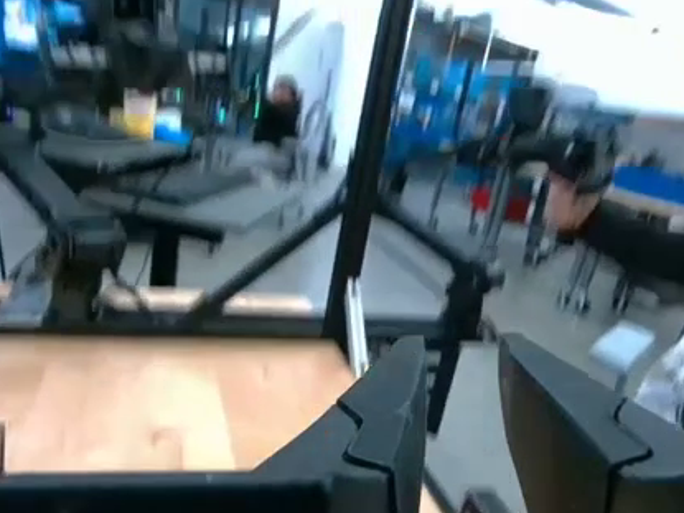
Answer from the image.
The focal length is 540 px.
If I'm looking through this camera, how far away is the surface at (106, 215), in cm? Leave out the unit. -> 76.5
Depth reading at the surface at (302, 452), in cm? Leave out the unit. -> 6.2
Can you estimate how far the surface at (70, 150) is from the surface at (302, 452), in cm? Leave out the unit. -> 135.8
